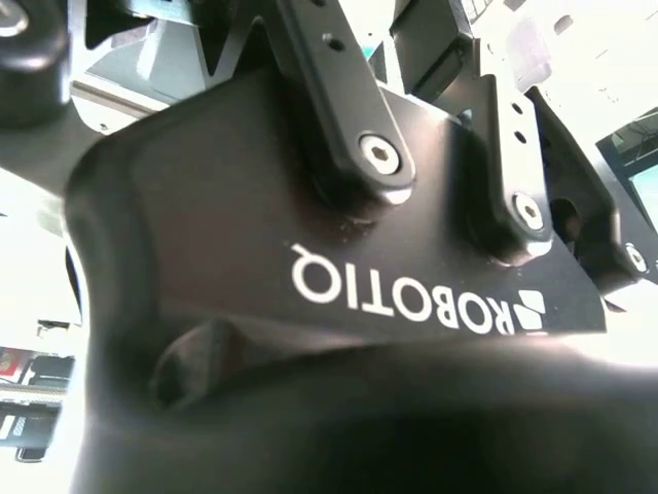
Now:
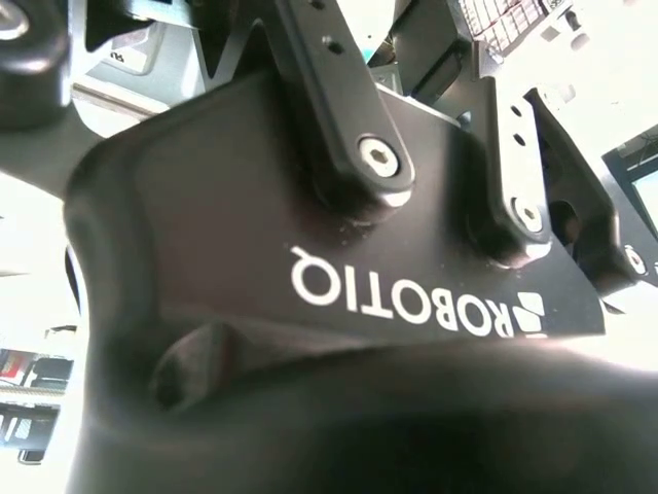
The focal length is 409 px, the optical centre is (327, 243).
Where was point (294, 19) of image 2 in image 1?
moved
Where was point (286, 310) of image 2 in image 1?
moved
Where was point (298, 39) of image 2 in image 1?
moved
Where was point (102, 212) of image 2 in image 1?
moved
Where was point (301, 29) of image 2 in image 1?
moved
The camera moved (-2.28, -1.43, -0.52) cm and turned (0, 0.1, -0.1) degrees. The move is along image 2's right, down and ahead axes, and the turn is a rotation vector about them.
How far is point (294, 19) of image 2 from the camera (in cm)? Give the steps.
Match in image 1: it moved, so can't triangulate
Estimated depth: about 9.2 cm
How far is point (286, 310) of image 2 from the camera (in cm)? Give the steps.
Match in image 1: it moved, so can't triangulate
Estimated depth: about 6.6 cm
